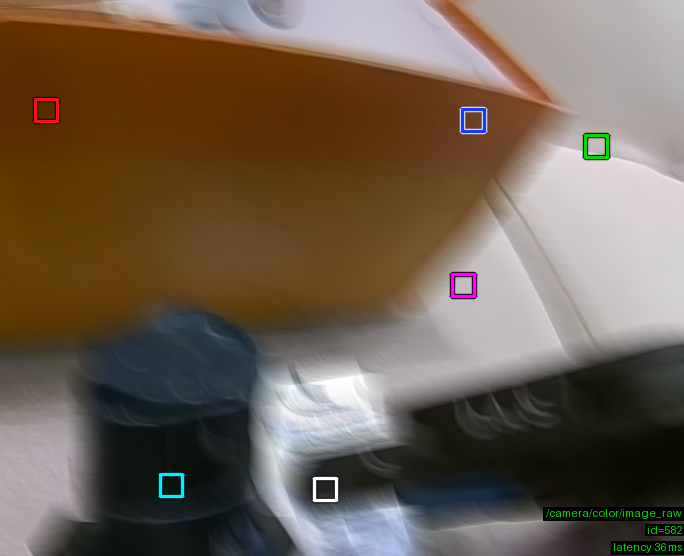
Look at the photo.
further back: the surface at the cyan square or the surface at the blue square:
The surface at the blue square
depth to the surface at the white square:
0.244 meters
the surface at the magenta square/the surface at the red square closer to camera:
The surface at the red square
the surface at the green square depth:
0.677 meters
